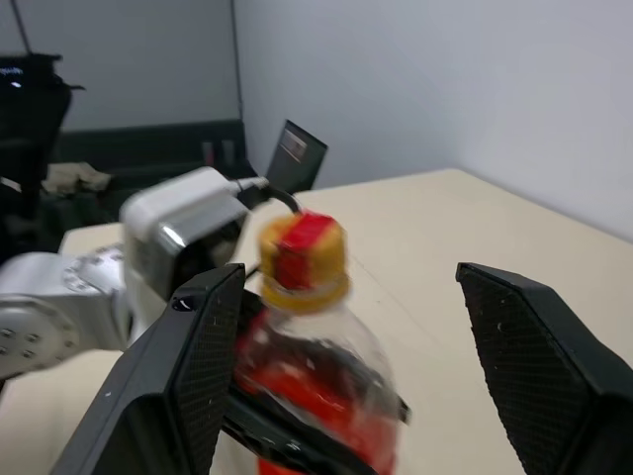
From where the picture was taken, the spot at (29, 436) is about 31cm away.
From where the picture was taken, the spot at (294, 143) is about 93cm away.
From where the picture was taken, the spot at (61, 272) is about 23cm away.
